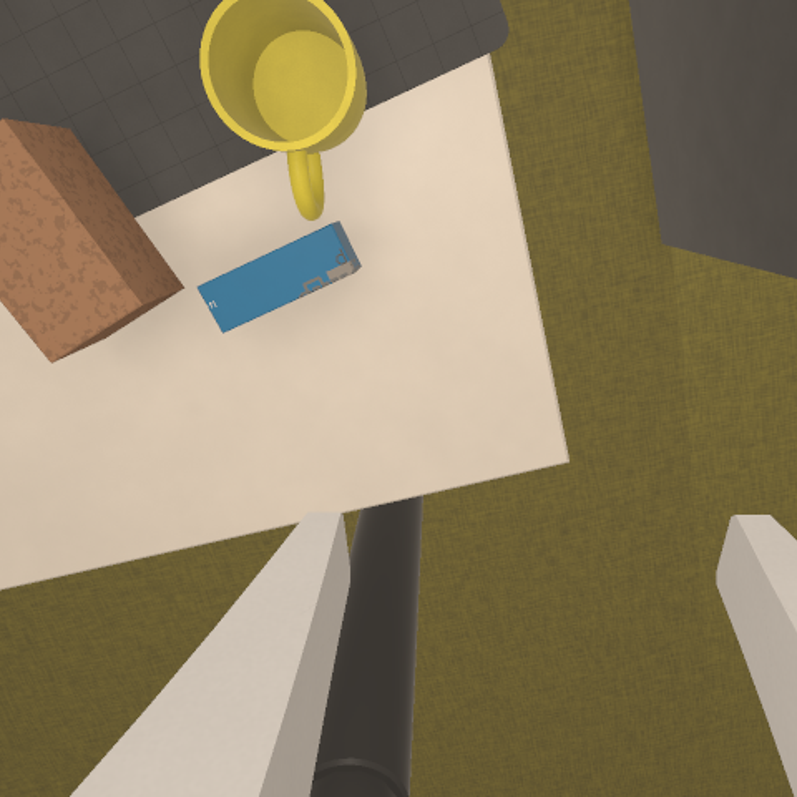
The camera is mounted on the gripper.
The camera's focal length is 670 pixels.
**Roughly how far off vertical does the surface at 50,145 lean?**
~0°

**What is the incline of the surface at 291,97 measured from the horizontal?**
~0°

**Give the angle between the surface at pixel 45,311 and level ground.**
~0°

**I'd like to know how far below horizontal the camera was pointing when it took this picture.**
~72°

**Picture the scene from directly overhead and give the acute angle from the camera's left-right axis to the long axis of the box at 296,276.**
~25°

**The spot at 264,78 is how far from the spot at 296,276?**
~11 cm

